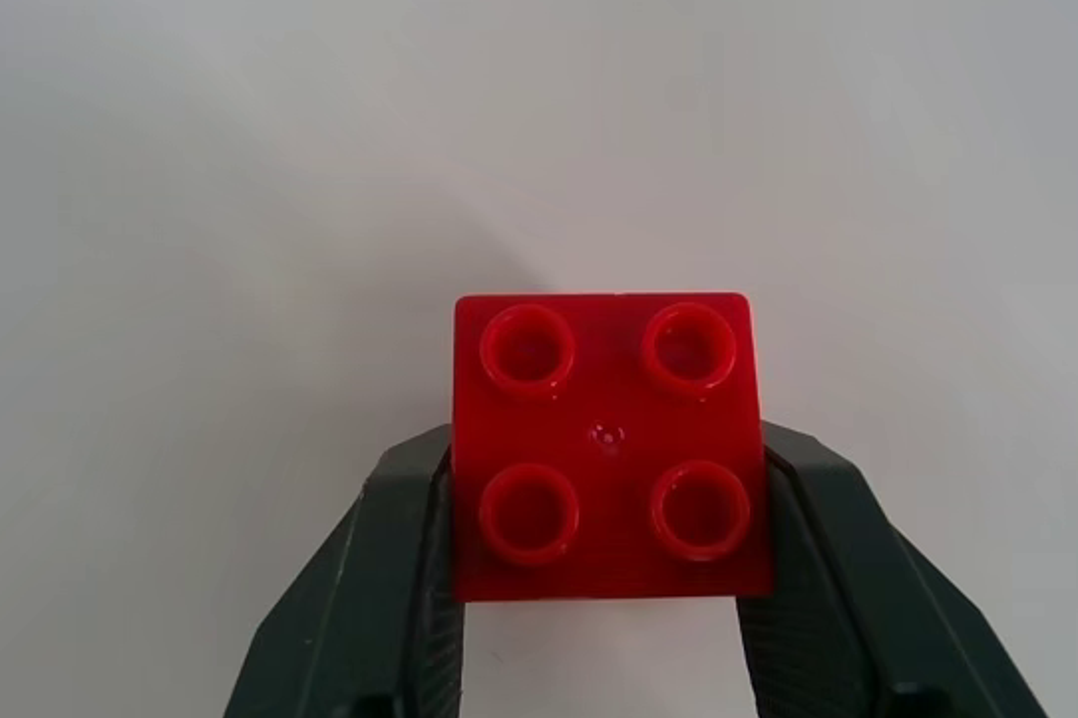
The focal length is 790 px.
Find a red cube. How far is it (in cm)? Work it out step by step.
Location: (609, 460)
Edges: (451, 449), (759, 443)
Apparent span = sqrt((759 - 451)^2 + (449 - 443)^2) = 308 px
Physical span: about 3.1 cm
Distance from the camera = focal length * physical span / apparent span = 790 * 3.1 / 308 = 8.0 cm
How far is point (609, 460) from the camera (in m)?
0.08
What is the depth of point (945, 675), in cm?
5.9
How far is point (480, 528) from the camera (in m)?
0.08
